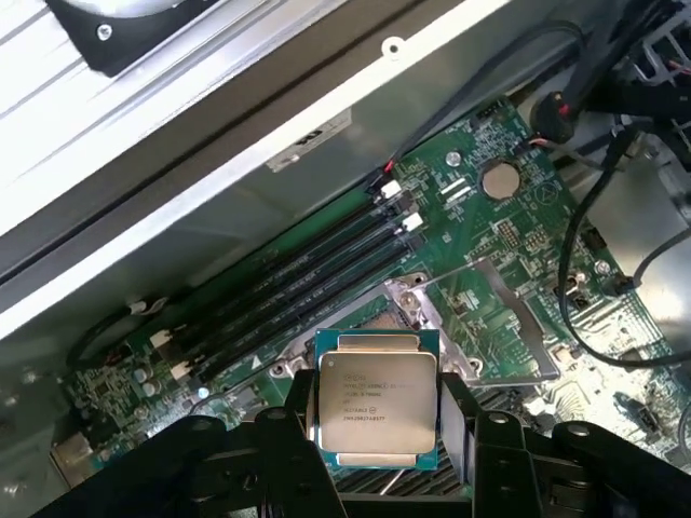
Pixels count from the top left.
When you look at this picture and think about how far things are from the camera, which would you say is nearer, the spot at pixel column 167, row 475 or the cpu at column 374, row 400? spot at pixel column 167, row 475
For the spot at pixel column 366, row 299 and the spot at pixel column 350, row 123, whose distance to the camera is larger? spot at pixel column 366, row 299
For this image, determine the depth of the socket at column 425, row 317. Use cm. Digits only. 23
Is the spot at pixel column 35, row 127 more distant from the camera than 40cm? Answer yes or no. no
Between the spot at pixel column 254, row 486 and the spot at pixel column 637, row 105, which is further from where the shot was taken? spot at pixel column 637, row 105
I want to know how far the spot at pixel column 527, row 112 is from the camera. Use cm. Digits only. 25
